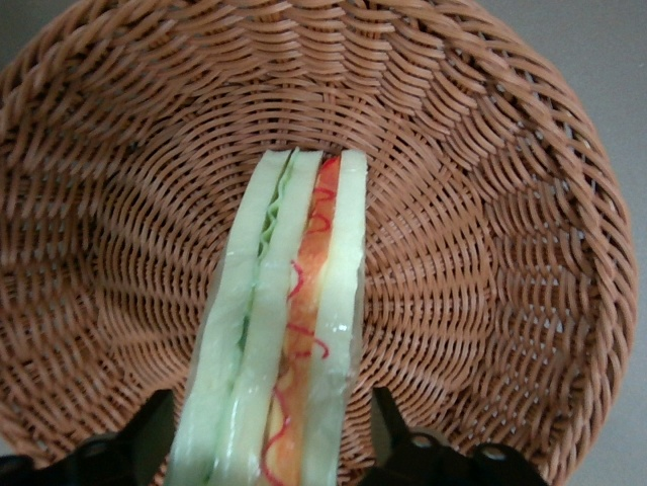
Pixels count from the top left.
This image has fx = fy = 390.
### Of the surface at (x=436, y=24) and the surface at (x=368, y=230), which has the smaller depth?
the surface at (x=436, y=24)

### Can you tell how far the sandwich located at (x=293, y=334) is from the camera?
approx. 12.9cm

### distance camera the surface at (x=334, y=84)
approx. 18.3cm

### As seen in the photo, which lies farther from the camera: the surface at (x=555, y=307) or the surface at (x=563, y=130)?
the surface at (x=555, y=307)

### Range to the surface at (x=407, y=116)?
approx. 18.5cm

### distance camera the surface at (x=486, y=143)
approx. 17.2cm

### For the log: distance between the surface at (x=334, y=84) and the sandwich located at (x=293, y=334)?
approx. 11.9cm

